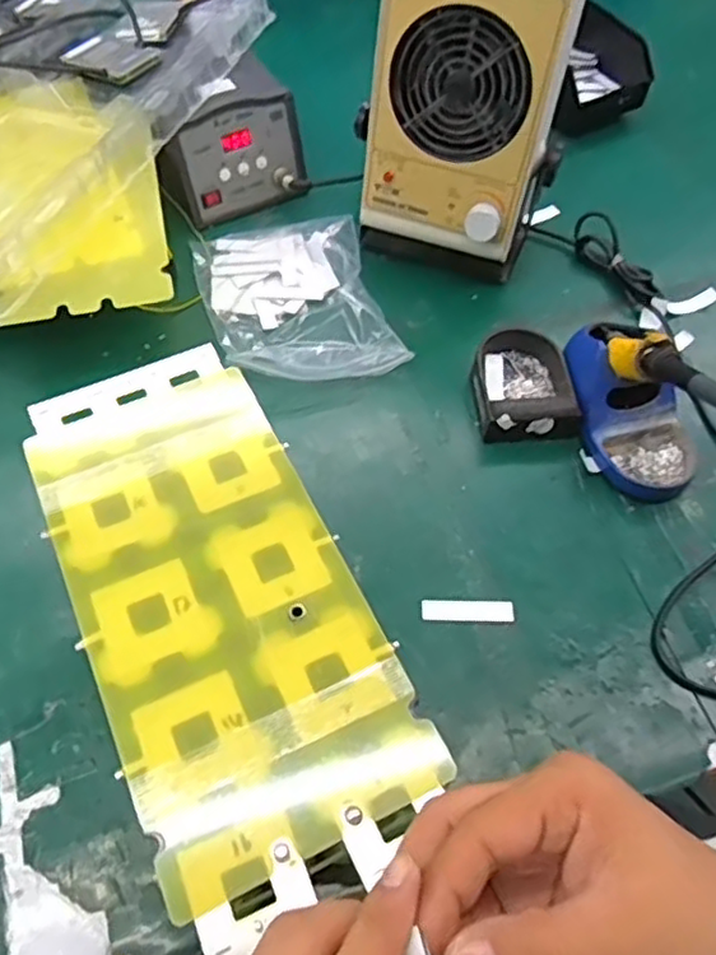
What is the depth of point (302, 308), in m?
0.67
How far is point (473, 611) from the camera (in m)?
0.53
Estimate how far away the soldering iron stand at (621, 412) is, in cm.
58.2
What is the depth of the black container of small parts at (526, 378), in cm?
61.2
